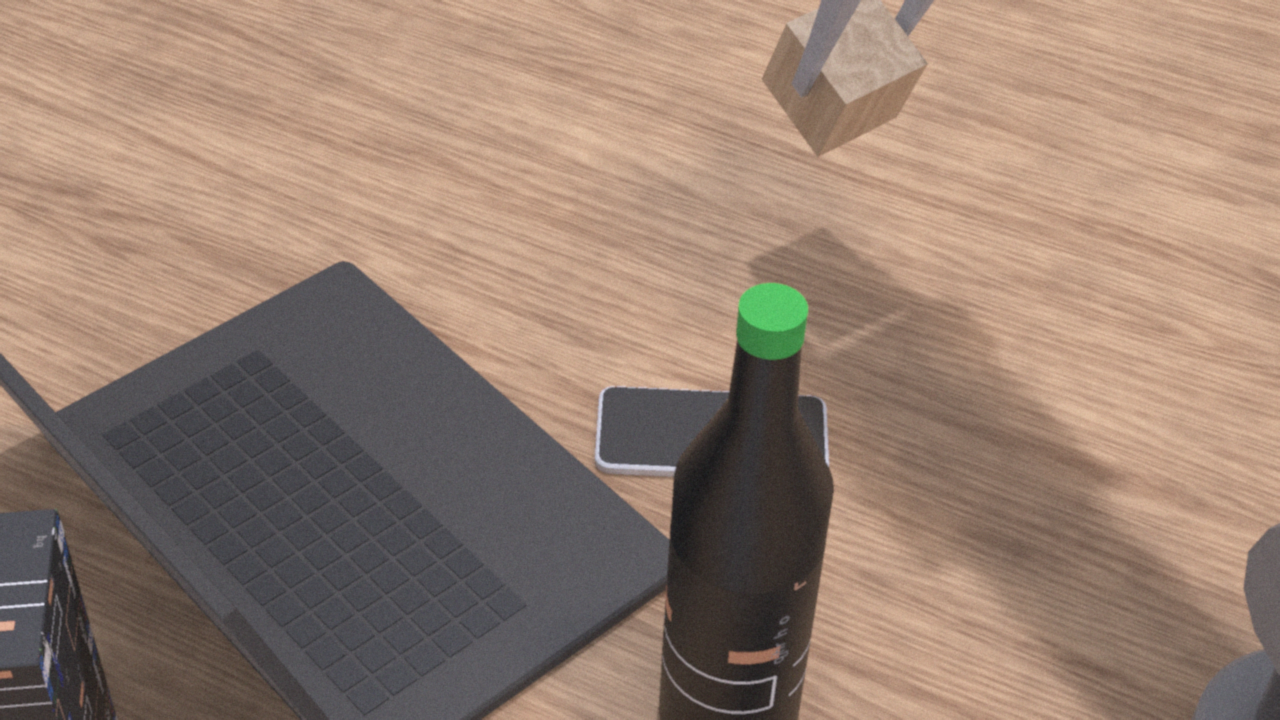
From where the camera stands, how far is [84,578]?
1087mm

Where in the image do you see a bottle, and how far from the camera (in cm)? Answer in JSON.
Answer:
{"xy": [747, 533], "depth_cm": 87.8}

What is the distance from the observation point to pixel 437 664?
1.037 m

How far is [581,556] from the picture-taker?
109.4 cm

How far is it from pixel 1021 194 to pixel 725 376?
0.929 feet

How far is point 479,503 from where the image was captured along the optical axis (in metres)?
1.119

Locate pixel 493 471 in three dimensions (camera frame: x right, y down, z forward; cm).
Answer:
(-8.7, 6.6, 113.7)

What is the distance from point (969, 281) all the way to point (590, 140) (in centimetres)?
29.2

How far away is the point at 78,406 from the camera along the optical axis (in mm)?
1163

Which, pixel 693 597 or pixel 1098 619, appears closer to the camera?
pixel 693 597

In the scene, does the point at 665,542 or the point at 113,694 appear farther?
the point at 665,542

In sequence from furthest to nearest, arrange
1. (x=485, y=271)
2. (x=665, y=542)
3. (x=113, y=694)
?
1. (x=485, y=271)
2. (x=665, y=542)
3. (x=113, y=694)

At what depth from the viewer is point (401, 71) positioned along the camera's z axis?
4.682ft

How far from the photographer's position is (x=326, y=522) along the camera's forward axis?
1.104 meters

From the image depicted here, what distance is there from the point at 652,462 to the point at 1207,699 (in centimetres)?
34.4

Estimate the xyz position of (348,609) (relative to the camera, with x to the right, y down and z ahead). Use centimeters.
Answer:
(-16.1, 13.8, 106.1)

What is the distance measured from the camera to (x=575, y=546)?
1.099m

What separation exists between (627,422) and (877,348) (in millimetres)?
179
